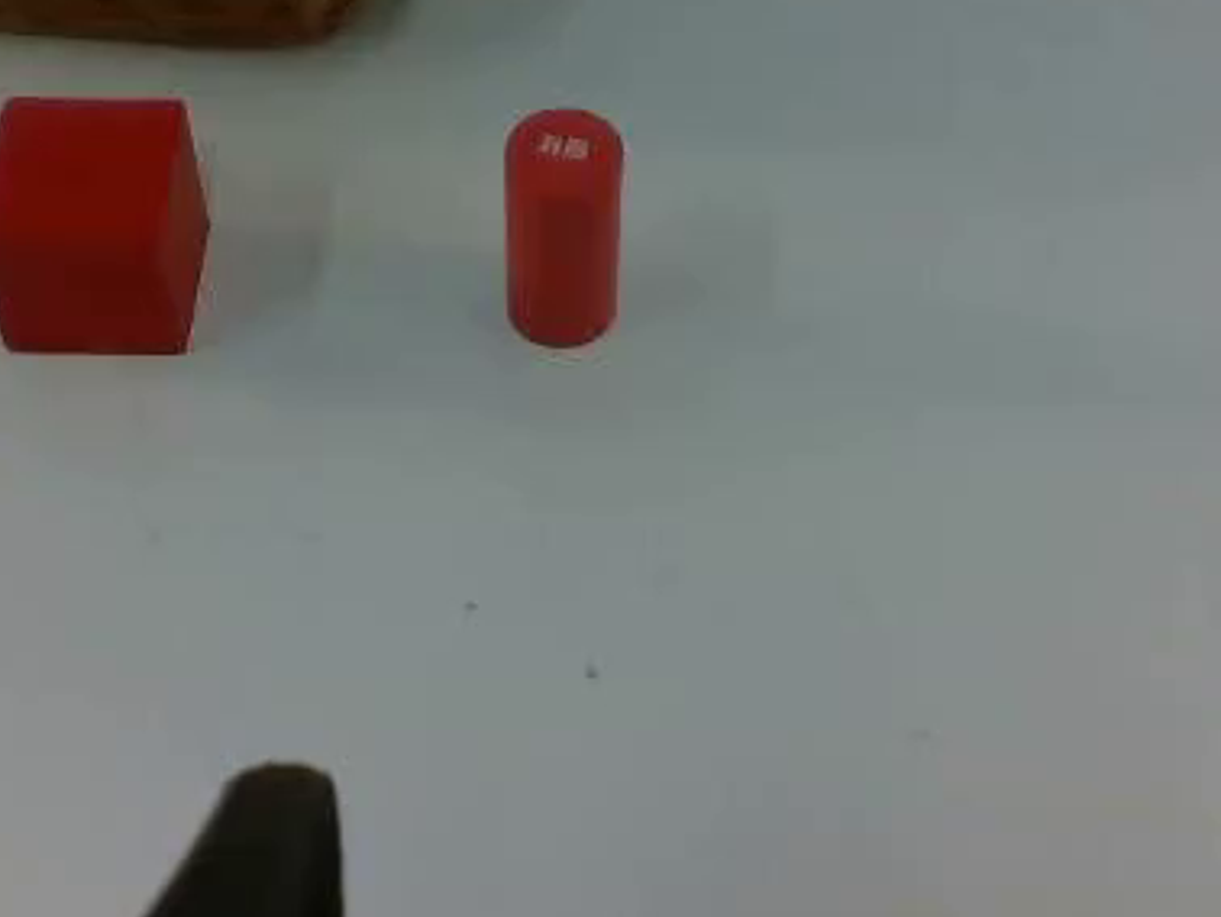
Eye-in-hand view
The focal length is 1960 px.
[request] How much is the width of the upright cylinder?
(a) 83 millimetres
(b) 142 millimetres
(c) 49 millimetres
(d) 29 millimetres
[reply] d
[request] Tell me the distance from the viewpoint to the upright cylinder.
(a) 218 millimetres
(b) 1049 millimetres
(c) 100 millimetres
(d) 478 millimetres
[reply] d
